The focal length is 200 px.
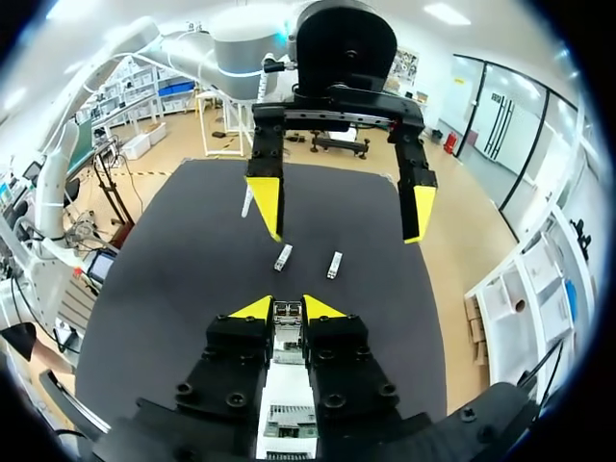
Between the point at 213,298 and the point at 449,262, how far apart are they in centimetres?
176.4

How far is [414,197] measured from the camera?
114 mm

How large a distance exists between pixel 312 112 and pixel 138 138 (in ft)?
10.747

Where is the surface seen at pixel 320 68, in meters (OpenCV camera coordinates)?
(0.018, -0.107, 0.110)

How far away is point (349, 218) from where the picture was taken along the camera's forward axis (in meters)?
0.452

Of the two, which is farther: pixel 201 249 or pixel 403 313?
pixel 201 249

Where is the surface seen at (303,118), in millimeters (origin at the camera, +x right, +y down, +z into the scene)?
(7, -82, 144)

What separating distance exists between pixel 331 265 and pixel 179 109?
15.148ft

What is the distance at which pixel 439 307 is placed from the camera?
104.8cm

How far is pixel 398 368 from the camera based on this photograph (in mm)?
231

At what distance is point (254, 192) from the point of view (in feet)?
0.389

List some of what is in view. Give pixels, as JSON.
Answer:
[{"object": "small metal optical module", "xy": [287, 313]}]

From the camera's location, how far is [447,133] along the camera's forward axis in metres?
3.334

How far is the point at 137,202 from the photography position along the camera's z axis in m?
1.538

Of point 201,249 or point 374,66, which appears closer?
point 374,66

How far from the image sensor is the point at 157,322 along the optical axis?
0.827 ft

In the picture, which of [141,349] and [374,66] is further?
[141,349]

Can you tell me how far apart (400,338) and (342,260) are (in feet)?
0.610
